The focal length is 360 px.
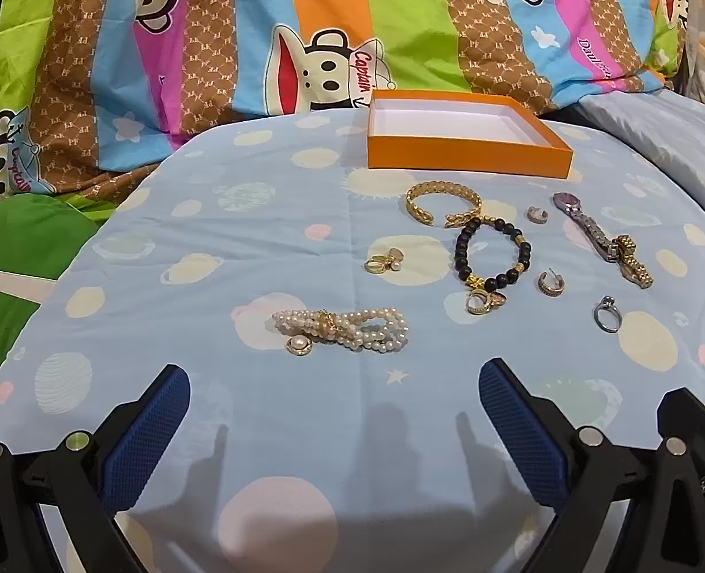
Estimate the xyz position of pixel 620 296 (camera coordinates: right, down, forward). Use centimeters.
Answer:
(17.6, 1.1, 18.4)

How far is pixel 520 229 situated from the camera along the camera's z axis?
0.751 ft

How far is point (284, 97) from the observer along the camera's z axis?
50.7 cm

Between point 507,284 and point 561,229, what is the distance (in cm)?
8.8

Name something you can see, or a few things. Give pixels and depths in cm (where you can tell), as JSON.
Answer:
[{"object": "small gold ring", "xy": [382, 262]}, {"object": "pearl bracelet", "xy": [340, 328]}, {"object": "striped monkey-print quilt", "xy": [332, 1], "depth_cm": 45.9}, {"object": "green cushion", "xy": [14, 278]}, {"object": "silver ring", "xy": [607, 314]}, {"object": "watch", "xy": [601, 239], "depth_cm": 21.9}]

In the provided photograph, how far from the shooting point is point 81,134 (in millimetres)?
414

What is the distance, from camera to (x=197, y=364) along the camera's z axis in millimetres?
170

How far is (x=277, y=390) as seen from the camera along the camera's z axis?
16.0 cm

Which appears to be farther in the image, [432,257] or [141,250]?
[141,250]

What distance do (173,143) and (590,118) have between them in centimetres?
73.7

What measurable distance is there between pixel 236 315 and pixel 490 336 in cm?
14.0

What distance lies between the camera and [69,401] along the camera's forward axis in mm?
146

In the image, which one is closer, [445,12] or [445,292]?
[445,292]

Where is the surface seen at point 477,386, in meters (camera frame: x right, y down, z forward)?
(0.059, 0.047, 0.156)

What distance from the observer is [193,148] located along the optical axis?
408 millimetres

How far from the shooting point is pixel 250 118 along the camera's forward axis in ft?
1.695

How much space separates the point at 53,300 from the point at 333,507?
251 millimetres

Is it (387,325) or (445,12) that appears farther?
(445,12)
